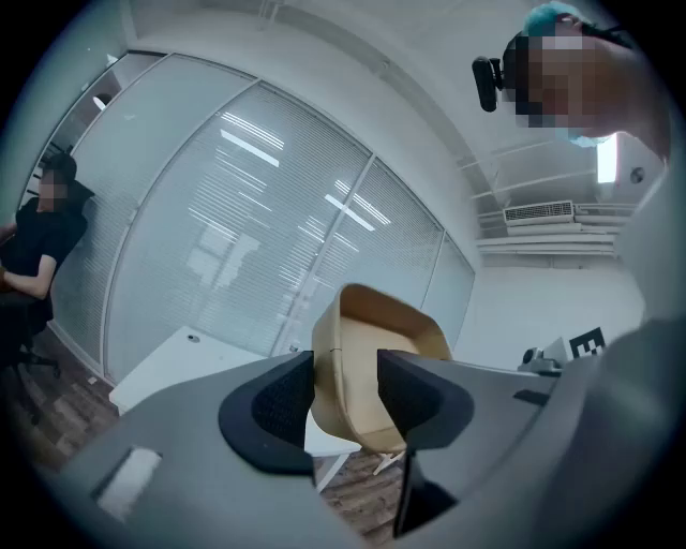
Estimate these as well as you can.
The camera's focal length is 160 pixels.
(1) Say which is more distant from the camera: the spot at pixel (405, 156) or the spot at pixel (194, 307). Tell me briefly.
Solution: the spot at pixel (405, 156)
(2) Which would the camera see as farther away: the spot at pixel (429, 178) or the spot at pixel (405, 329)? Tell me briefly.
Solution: The spot at pixel (429, 178).
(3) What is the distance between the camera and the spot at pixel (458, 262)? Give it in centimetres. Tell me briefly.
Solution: Looks like 174.8 centimetres.
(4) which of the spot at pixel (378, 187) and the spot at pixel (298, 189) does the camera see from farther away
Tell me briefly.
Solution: The spot at pixel (378, 187), it's more distant.
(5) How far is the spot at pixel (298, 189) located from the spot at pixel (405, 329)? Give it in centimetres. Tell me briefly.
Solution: Around 97.3 centimetres.
